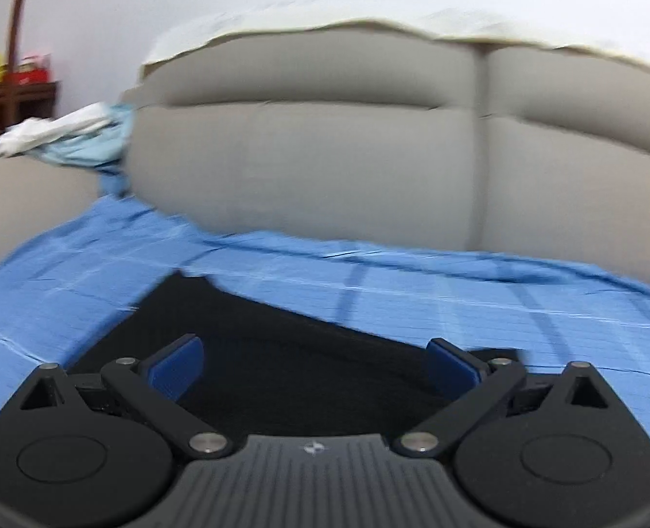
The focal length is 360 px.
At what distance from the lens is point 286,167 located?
52.8 centimetres

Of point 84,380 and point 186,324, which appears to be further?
point 186,324

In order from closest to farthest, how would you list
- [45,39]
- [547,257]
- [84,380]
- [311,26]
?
[84,380]
[547,257]
[311,26]
[45,39]

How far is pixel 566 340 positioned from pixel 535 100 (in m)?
0.386

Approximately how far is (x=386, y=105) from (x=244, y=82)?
245 millimetres

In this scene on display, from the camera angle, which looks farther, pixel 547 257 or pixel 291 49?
pixel 291 49

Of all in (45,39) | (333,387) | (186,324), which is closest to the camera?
(333,387)

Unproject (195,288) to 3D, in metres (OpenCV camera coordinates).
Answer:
(-0.118, 0.022, 0.319)

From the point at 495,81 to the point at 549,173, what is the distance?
6.85 inches

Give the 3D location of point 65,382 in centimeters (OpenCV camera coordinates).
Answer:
(-6.3, 3.0, 6.9)

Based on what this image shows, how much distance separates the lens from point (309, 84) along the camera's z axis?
53.9 centimetres

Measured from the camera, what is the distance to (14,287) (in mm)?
337

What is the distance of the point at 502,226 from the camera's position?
482 mm

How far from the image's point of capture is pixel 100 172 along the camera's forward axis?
1.955 feet

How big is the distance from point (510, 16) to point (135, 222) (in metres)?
0.754

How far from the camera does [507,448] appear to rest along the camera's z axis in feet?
0.171

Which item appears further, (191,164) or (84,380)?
(191,164)

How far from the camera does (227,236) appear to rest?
1.768 ft

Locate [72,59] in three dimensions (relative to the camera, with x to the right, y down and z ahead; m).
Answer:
(-0.942, -0.755, 0.958)

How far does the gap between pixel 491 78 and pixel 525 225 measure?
0.248m

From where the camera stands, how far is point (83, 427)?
0.053 meters

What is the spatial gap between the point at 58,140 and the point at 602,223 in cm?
95.3

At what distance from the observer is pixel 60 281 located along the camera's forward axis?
13.54 inches
